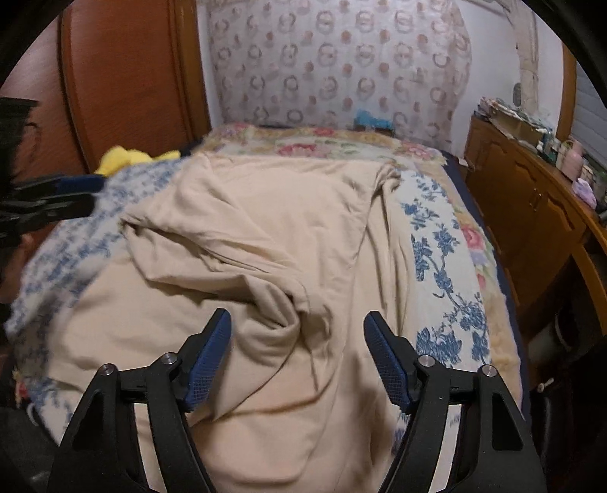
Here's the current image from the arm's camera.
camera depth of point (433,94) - 133cm
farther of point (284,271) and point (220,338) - point (284,271)
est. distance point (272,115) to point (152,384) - 226cm
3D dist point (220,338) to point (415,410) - 8cm
